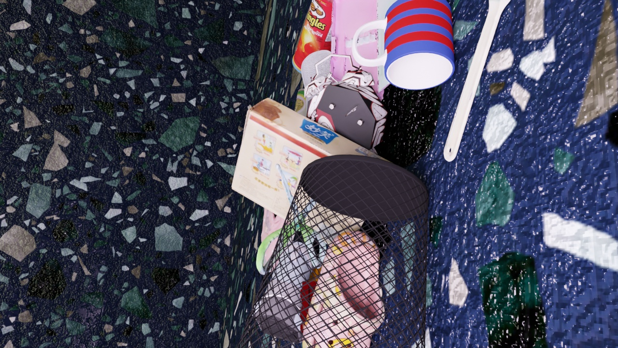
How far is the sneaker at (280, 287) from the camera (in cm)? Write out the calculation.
Edges: (292, 242), (279, 338)
Real size parallel to the image plane ~ 18.3 cm
Apparent size = sqrt((292 - 279)**2 + (338 - 242)**2) = 97 px
Focal length ~ 440 px
Distance from the camera = focal length * real size / apparent size = 440 * 18.3 / 97 = 83.0 cm
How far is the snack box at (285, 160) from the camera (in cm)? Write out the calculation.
Edges: (265, 98), (383, 159)
Real size parallel to the image plane ~ 19.3 cm
Apparent size = sqrt((383 - 265)**2 + (159 - 98)**2) = 133 px
Distance from the camera = focal length * real size / apparent size = 440 * 19.3 / 133 = 63.8 cm
